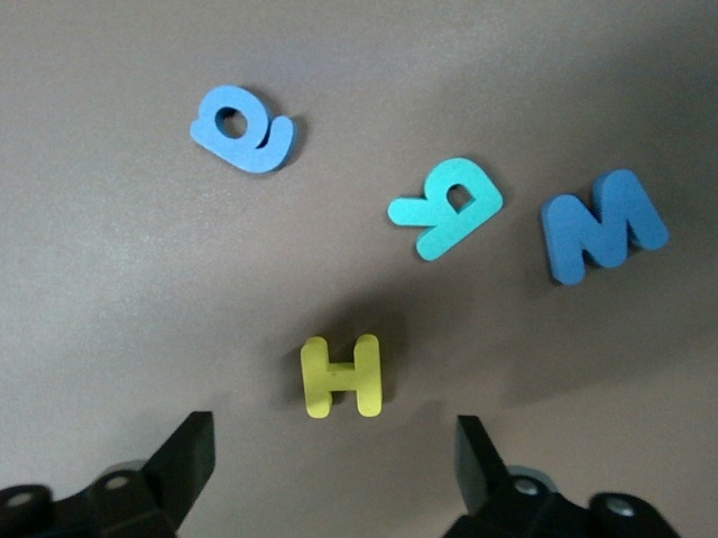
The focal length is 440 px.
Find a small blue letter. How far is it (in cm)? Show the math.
Position in the image: (626, 213)
Edges: (548, 246), (652, 202)
Span in the image = sqrt((652 - 548)**2 + (246 - 202)**2) = 113 px
Physical span ~ 3.5 cm
Depth = focal length * physical span / span in the image = 440 * 3.5 / 113 = 13.6 cm
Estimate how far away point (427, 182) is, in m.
0.144
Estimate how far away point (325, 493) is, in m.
0.183
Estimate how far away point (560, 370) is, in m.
0.163
